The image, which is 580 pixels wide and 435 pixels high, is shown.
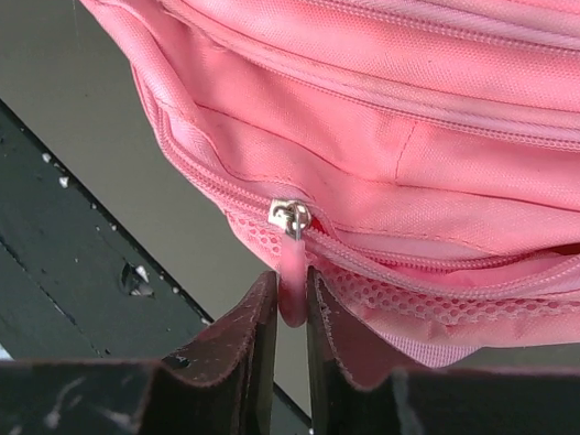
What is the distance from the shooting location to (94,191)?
9.19 inches

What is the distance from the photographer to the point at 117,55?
21.7 centimetres

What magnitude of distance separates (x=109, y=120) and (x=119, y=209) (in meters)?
0.046

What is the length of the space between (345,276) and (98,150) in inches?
6.07

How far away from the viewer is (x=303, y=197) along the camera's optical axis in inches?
5.44

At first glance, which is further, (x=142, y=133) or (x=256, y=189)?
(x=142, y=133)

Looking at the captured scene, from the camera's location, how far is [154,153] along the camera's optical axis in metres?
0.218

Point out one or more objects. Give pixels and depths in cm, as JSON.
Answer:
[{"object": "metal slider", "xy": [290, 218], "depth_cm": 13.3}]

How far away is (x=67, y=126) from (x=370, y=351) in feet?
0.709

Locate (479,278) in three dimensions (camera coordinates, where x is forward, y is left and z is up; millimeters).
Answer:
(140, -63, -20)

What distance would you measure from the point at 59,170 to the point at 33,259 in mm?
56

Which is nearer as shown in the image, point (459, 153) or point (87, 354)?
point (459, 153)

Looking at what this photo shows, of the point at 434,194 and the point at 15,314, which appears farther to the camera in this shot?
the point at 15,314

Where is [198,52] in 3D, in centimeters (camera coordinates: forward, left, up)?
(15.6, 3.3, 5.9)

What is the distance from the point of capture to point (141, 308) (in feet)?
0.763

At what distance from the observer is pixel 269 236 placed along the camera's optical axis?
0.154m

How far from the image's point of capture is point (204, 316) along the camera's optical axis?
8.79 inches

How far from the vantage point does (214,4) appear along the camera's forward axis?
5.55 inches
